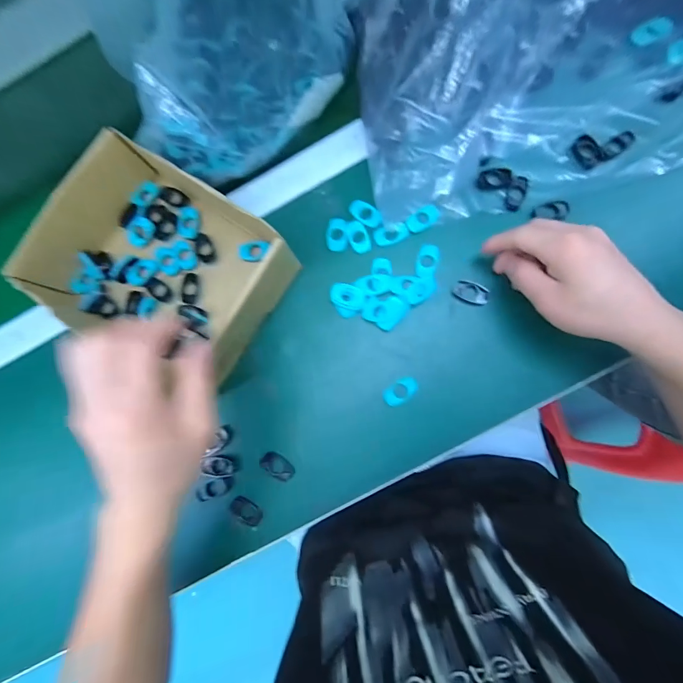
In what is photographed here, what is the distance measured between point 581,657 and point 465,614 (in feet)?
0.252

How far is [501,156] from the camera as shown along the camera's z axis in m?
0.348

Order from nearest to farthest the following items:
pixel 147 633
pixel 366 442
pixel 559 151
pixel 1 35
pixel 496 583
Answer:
1. pixel 147 633
2. pixel 496 583
3. pixel 559 151
4. pixel 366 442
5. pixel 1 35

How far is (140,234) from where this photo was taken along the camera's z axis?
37.5 centimetres

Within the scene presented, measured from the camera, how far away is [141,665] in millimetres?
256

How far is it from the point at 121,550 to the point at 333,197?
0.344m

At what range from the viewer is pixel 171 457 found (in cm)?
21.2

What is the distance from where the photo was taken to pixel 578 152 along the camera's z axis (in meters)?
0.339

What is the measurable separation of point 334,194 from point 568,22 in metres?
0.268

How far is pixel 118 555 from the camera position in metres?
0.222

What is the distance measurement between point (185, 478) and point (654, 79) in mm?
528

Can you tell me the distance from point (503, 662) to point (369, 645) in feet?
0.345

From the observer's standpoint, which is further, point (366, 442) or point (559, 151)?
point (366, 442)

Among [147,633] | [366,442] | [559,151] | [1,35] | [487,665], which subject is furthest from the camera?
[1,35]

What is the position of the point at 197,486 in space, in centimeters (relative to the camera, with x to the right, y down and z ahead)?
(-14.1, 14.2, 34.8)

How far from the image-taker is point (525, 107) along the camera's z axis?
0.344 m

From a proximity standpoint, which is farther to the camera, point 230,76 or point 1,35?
point 1,35

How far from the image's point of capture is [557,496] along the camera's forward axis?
0.398 metres

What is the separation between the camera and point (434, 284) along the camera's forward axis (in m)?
0.339

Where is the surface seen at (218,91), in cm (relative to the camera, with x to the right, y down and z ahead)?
(-12.2, -24.7, 35.1)

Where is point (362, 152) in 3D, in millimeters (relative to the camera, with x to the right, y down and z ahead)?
(21, -193, 363)

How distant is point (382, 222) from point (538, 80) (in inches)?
8.01

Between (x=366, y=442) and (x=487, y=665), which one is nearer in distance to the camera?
(x=487, y=665)
